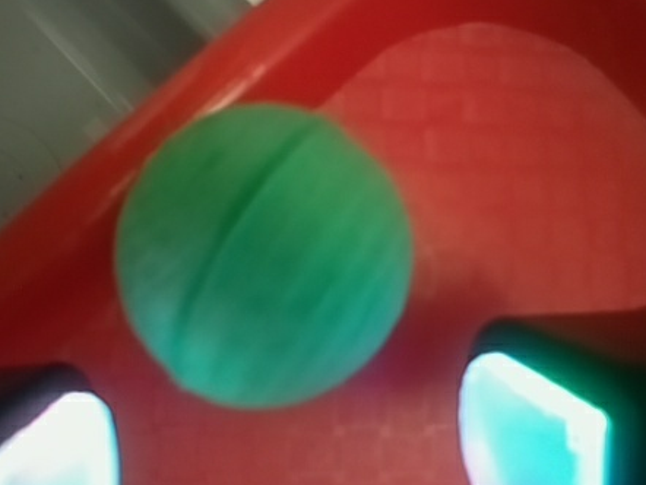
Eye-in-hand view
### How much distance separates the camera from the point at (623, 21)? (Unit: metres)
It's roughly 0.088 metres from the lens.

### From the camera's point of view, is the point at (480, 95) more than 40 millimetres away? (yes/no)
yes

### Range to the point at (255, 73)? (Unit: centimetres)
Approximately 7.6 centimetres.

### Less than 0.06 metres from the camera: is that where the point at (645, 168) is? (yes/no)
no

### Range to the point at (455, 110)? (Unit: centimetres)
I'd say 9.0 centimetres.

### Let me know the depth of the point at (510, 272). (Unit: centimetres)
I'd estimate 9.0 centimetres.

